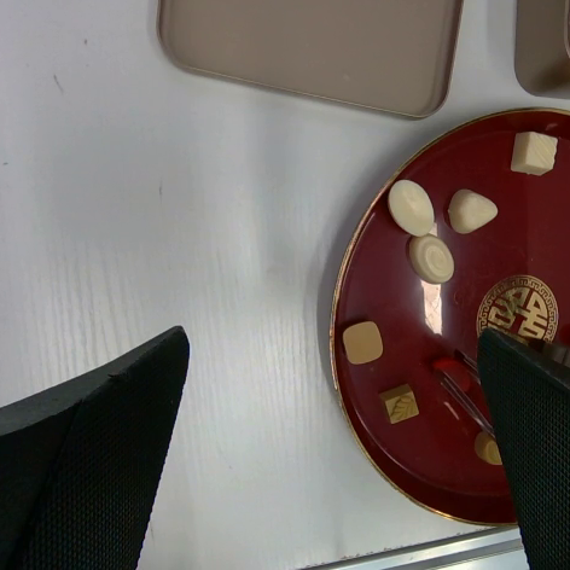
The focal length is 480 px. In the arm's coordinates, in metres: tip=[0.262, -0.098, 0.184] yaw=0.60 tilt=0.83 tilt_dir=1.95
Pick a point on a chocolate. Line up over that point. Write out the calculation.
Chocolate: pixel (412, 207)
Where the gripper would land: (275, 293)
Error right in the image ≈ 0.088 m
Error up in the image ≈ 0.056 m
Image right, in the arm's axes = (cos(yaw), sin(yaw)) = (cos(0.60), sin(0.60)) = (0.825, 0.565)
Image up, in the arm's axes = (-sin(yaw), cos(yaw)) = (-0.565, 0.825)
Move = error right × image right + error up × image up = 0.088 × (0.825, 0.565) + 0.056 × (-0.565, 0.825) = (0.041, 0.096) m
New position = tip + move = (0.262, -0.098) + (0.041, 0.096) = (0.303, -0.002) m
Distance to move = √(0.041² + 0.096²) = 0.104 m
Lined up to begin with (within 0.02 m)? 0.104 ≥ 0.02, so no
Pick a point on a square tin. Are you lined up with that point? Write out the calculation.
Square tin: pixel (545, 51)
Where the gripper would land: (275, 293)
Error right in the image ≈ 0.172 m
Error up in the image ≈ 0.157 m
Image right, in the arm's axes = (cos(yaw), sin(yaw)) = (cos(0.60), sin(0.60)) = (0.825, 0.565)
Image up, in the arm's axes = (-sin(yaw), cos(yaw)) = (-0.565, 0.825)
Move = error right × image right + error up × image up = 0.172 × (0.825, 0.565) + 0.157 × (-0.565, 0.825) = (0.053, 0.227) m
New position = tip + move = (0.262, -0.098) + (0.053, 0.227) = (0.315, 0.129) m
Distance to move = √(0.053² + 0.227²) = 0.233 m
Lined up (within 0.02 m)? 0.233 ≥ 0.02, so no
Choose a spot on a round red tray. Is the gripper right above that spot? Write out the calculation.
Round red tray: pixel (559, 226)
Where the gripper would land: (275, 293)
Error right in the image ≈ 0.214 m
Error up in the image ≈ 0.047 m
Image right, in the arm's axes = (cos(yaw), sin(yaw)) = (cos(0.60), sin(0.60)) = (0.825, 0.565)
Image up, in the arm's axes = (-sin(yaw), cos(yaw)) = (-0.565, 0.825)
Move = error right × image right + error up × image up = 0.214 × (0.825, 0.565) + 0.047 × (-0.565, 0.825) = (0.150, 0.160) m
New position = tip + move = (0.262, -0.098) + (0.150, 0.160) = (0.412, 0.062) m
Distance to move = √(0.150² + 0.160²) = 0.219 m
Lined up (within 0.02 m)? 0.219 ≥ 0.02, so no
